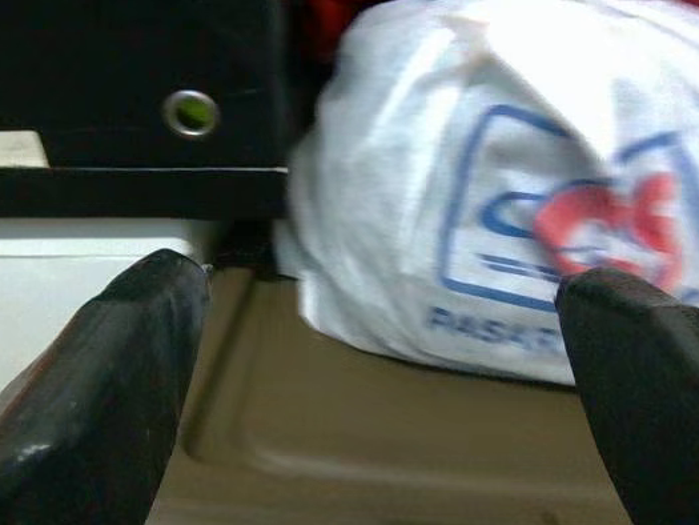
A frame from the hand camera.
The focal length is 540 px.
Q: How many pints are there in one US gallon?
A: There are 8 pints in one US gallon.
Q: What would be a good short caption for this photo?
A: A gripper's dark fingers reach toward a printed bag resting on a brown surface.
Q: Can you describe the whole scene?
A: A crumpled white bag with blue and red printing sits on a brown surface, on the right side of the view. To its left is a black object with a round metal ring, above a pale white object. Two dark gripper fingers come in from the lower left and lower right.
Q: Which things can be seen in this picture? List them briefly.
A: White printed bag, dark gripper fingers, black object with a metal ring, brown surface, pale white object
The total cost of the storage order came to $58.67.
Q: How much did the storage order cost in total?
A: The storage order cost $58.67 in total.
Q: For this image, determine the depth of the point at (382, 463). Answer in cm. Number only.
A: 25.2
